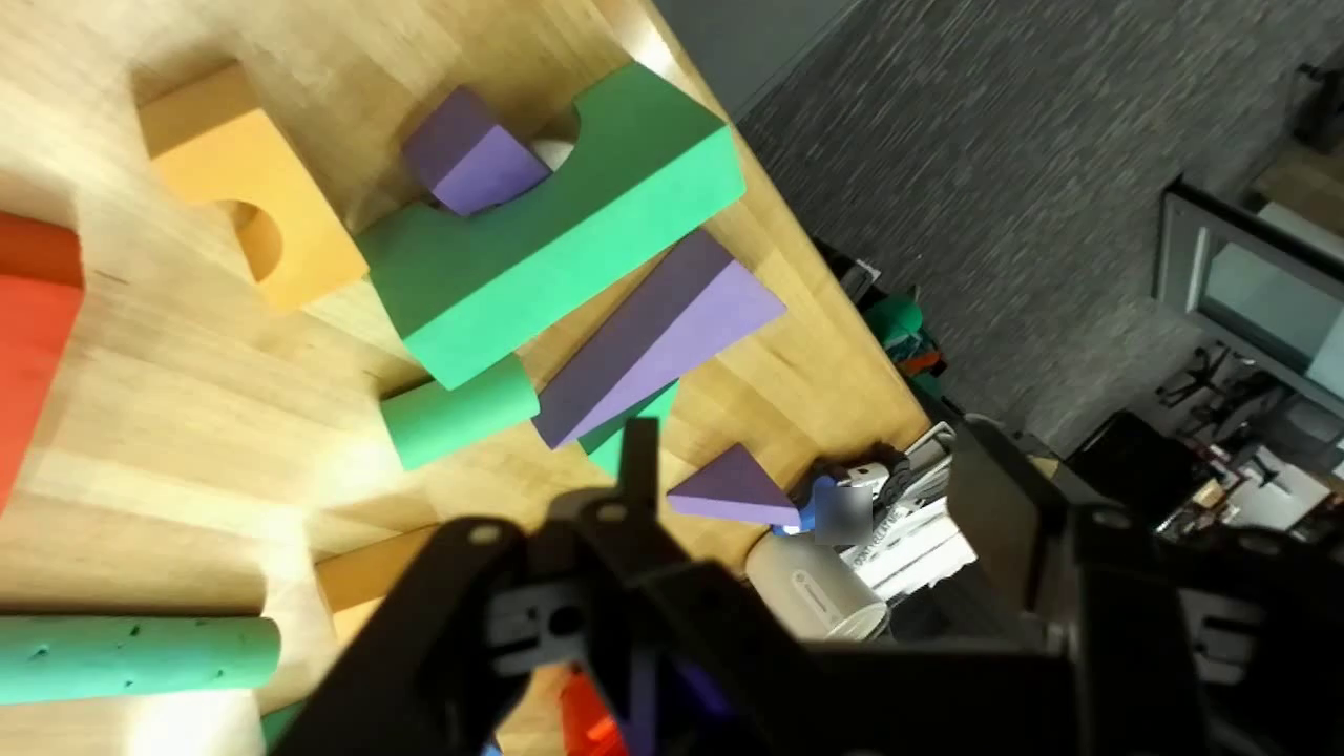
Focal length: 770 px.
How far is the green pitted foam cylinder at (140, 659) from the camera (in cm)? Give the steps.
True size: about 3.7 cm
Endpoints: (140, 617), (140, 694)
Size in pixels = 694 - 617 = 77 px
Depth = focal length * true size / size in pixels = 770 * 3.7 / 77 = 37.0 cm
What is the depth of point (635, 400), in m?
0.444
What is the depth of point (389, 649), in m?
0.090
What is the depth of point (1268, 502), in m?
4.781
